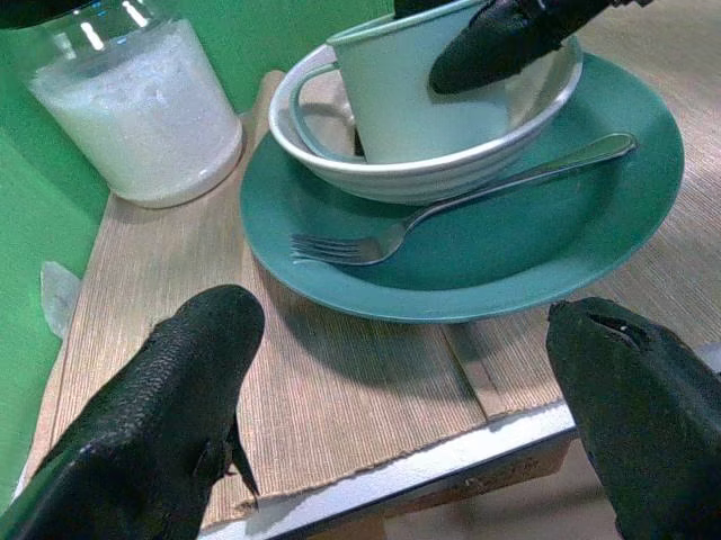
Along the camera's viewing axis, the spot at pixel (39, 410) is 9.5 in out.
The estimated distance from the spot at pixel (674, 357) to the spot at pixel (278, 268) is 7.0 in.
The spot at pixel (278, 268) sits 8.8 in from the camera.
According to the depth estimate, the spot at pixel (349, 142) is 10.4 in from the camera.
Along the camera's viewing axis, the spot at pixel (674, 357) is 2.8 in out.
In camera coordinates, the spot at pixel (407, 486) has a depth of 7.3 in.
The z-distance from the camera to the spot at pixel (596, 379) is 3.2 in.
